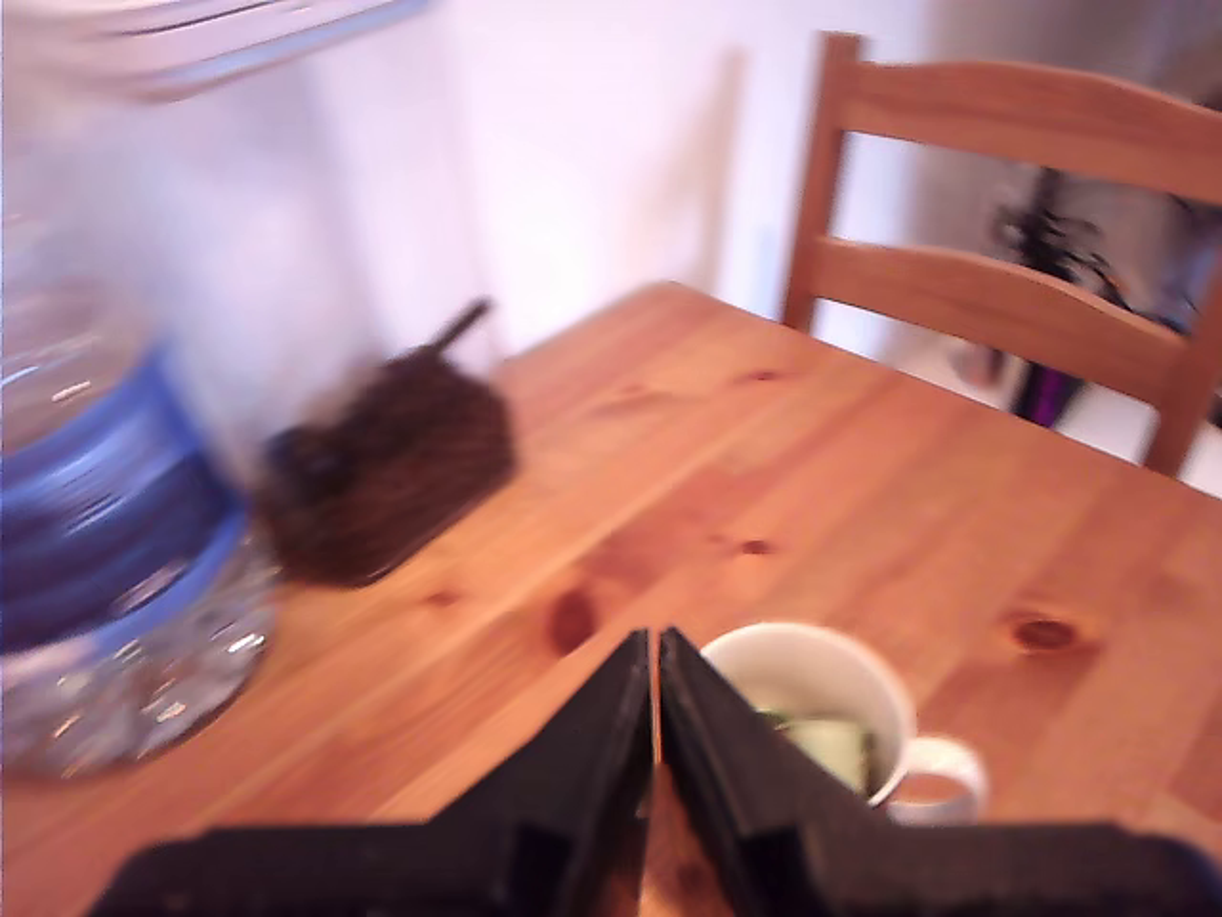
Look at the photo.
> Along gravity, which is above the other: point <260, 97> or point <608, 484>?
It's point <260, 97>.
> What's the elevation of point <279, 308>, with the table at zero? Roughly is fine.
It's 5 inches up.
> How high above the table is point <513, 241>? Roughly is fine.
It's 4 inches up.
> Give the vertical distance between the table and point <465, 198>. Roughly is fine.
Its height is 5 inches.
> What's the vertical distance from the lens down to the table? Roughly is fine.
The camera is at 13 inches.
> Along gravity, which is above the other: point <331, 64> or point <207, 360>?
It's point <331, 64>.
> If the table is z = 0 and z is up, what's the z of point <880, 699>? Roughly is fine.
It's 3 inches up.
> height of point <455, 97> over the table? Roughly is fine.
Its height is 8 inches.
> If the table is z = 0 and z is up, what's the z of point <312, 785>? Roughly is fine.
It's 0 inches up.
